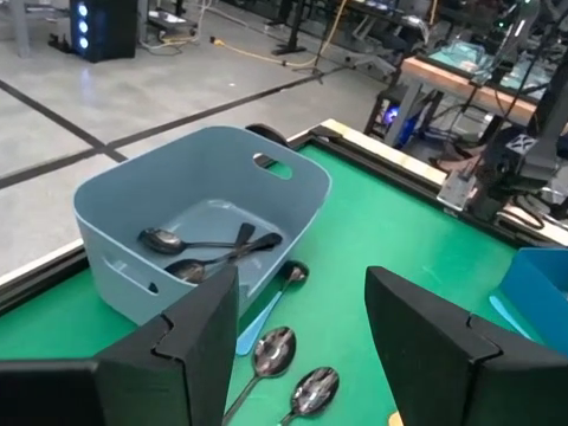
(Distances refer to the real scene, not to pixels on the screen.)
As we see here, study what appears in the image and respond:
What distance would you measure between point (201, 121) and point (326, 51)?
9.078 ft

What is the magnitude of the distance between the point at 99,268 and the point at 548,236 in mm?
767

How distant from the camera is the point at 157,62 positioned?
324.6 centimetres

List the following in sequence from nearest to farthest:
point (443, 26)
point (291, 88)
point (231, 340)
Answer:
point (231, 340) → point (291, 88) → point (443, 26)

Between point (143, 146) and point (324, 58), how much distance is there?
124.73 inches

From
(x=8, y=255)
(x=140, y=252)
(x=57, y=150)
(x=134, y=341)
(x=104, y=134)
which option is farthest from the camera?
(x=104, y=134)

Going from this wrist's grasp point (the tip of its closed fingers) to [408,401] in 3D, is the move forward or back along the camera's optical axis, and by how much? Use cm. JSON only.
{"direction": "back", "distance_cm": 2.7}

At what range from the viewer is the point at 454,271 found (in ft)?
1.937

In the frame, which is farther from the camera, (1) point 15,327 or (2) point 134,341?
(1) point 15,327

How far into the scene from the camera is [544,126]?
623 millimetres

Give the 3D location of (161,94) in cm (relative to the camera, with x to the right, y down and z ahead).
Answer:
(-90.1, -87.1, 277.3)

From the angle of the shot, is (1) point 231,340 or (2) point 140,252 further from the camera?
(2) point 140,252

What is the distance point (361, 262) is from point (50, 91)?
2581mm

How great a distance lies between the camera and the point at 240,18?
519.1cm

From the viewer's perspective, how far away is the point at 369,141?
898mm

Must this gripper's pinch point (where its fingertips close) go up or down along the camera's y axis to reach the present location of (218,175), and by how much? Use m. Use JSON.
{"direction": "up", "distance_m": 0.073}

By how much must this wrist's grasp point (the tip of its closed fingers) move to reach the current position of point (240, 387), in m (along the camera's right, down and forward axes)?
(-0.046, 0.143, 0.243)

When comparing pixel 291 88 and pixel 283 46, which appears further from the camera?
pixel 283 46

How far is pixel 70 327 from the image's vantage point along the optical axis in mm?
353

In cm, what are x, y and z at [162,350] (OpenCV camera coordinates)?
(-1.9, 2.2, 6.0)

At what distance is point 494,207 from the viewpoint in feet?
2.302

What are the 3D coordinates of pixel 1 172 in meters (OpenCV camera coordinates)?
(-1.291, -0.187, 1.682)

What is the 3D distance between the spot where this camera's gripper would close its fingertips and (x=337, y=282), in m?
0.407

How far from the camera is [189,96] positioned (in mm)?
2861

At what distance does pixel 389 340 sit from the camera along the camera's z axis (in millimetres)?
90

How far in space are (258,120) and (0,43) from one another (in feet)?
6.626

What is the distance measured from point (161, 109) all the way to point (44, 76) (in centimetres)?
82.2
